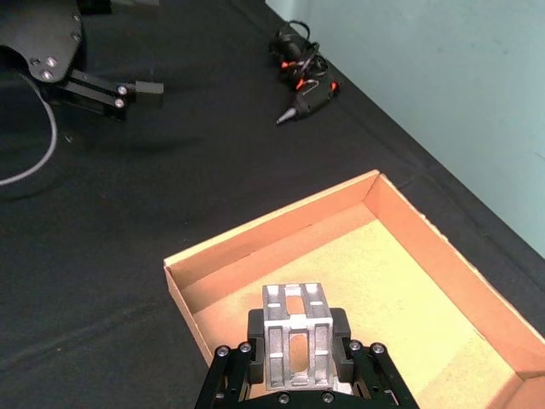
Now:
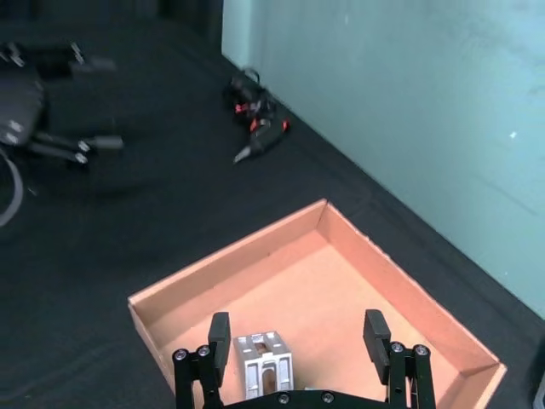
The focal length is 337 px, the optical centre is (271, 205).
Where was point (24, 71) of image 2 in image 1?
[62, 1]
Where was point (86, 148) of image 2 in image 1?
[124, 92]
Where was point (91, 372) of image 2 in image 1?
[123, 332]
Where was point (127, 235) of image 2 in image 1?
[163, 192]
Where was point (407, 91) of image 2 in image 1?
[470, 57]
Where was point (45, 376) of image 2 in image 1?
[77, 330]
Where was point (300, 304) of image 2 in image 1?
[342, 281]
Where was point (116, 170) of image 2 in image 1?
[153, 123]
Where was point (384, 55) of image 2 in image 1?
[448, 14]
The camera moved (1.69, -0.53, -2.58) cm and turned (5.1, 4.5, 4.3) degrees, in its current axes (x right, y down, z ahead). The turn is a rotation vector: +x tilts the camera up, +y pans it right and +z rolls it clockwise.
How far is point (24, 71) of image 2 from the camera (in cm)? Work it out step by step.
Match in image 1: (62, 1)
Lens distortion: small
Without the rotation = (62, 1) rotated by (-5.1, -4.5, -4.3) degrees = (21, 47)
Parallax in y = 47 − 71 = -24 px
Pixels from centre = 47 − 205 = -158 px
Depth = (focal length × move down − pixels from centre × move ahead) ÷ parallax = (337 × (-0.53) − (-158) × (-2.58)) ÷ (-24) = (-178.61 − 407.64) ÷ (-24) = -586.25 ÷ (-24) = 24.4 cm
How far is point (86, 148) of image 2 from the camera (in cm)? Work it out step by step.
Match in image 1: (124, 92)
Lens distortion: small
Without the rotation = (124, 92) rotated by (-5.1, -4.5, -4.3) degrees = (88, 133)
Parallax in y = 133 − 148 = -15 px
Pixels from centre = 133 − 205 = -72 px
Depth = (focal length × move down − pixels from centre × move ahead) ÷ parallax = (337 × (-0.53) − (-72) × (-2.58)) ÷ (-15) = (-178.61 − 185.76) ÷ (-15) = -364.37 ÷ (-15) = 24.3 cm
